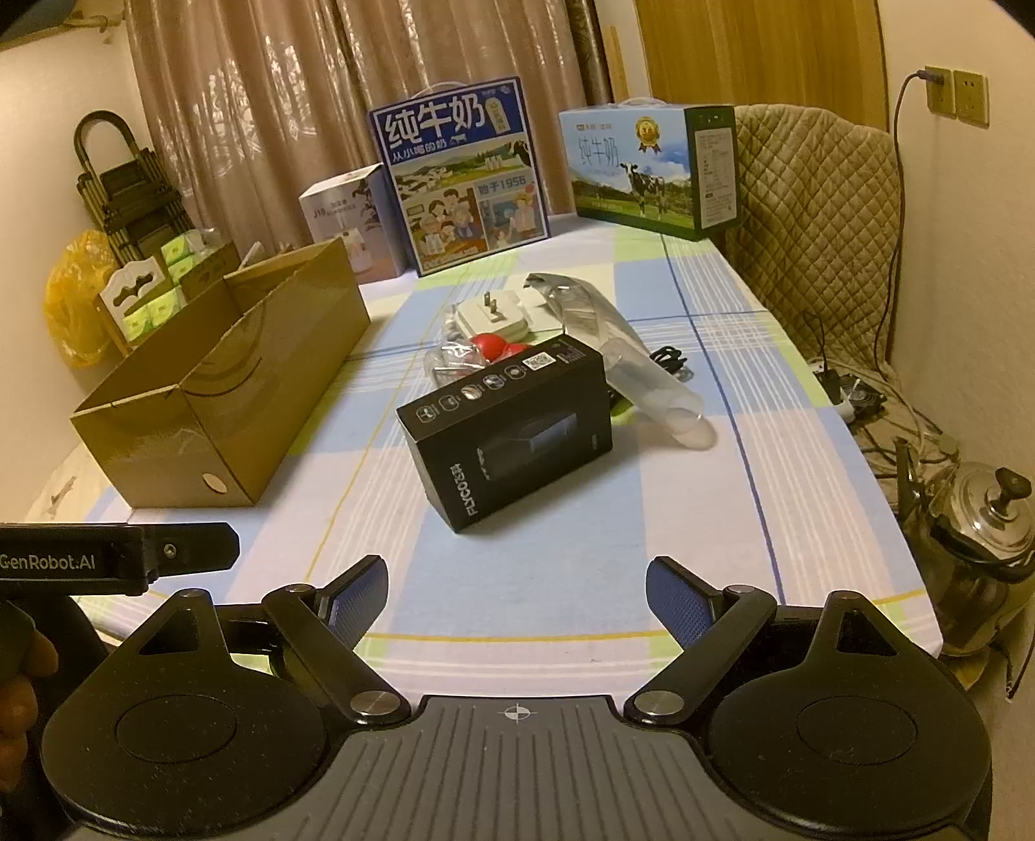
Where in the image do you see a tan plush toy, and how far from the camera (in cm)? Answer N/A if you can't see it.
N/A

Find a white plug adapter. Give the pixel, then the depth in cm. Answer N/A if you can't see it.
[484, 314], 47.9 centimeters

